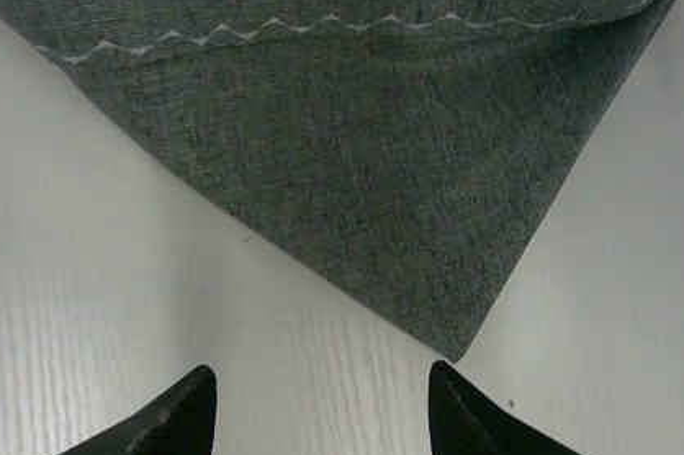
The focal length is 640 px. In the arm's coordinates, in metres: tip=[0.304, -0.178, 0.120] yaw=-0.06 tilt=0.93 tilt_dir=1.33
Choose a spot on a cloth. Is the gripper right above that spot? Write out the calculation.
Cloth: at (382, 81)
Where the gripper would land: (256, 355)
Gap right in the picture: about 0.050 m
Gap up in the picture: about 0.110 m
Picture right, in the arm's axes = (cos(yaw), sin(yaw)) = (cos(-0.06), sin(-0.06)) = (0.998, -0.060)
Picture up, in the arm's axes = (-sin(yaw), cos(yaw)) = (0.060, 0.998)
Move = gap right * picture right + gap up * picture up = 0.050 * (0.998, -0.060) + 0.110 * (0.060, 0.998) = (0.057, 0.107) m
Goal = tip + move = (0.304, -0.178) + (0.057, 0.107) = (0.361, -0.071) m
Length of the move = sqrt(0.057^2 + 0.107^2) = 0.121 m
Lined up (within 0.02 m)? 0.121 >= 0.02, so no
